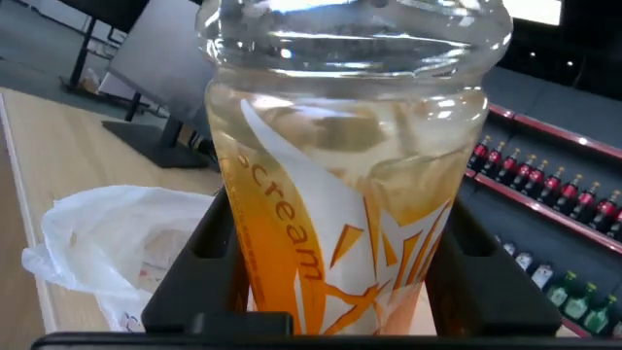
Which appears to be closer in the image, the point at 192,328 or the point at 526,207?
the point at 192,328

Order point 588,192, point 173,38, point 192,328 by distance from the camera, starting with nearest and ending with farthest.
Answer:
point 192,328 < point 173,38 < point 588,192

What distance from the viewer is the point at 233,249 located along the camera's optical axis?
0.273 feet

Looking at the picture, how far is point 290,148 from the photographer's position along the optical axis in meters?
0.062

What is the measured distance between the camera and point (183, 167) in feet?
2.663

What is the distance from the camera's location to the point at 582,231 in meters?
1.503

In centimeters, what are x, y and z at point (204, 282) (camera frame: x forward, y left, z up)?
(7.3, 2.4, -2.5)

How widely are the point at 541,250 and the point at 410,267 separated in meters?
2.101

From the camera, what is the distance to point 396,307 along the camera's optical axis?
0.271 ft

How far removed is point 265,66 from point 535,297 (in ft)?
0.249

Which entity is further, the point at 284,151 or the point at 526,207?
the point at 526,207

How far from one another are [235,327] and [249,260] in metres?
0.022

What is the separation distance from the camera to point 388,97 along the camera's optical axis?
0.064 metres

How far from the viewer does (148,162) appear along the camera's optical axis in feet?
2.506

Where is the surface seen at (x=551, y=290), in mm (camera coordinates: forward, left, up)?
(1600, -1225, -594)

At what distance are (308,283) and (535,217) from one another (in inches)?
82.89

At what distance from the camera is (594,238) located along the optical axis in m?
1.474

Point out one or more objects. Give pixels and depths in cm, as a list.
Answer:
- bottle (355, 203): 6.5 cm
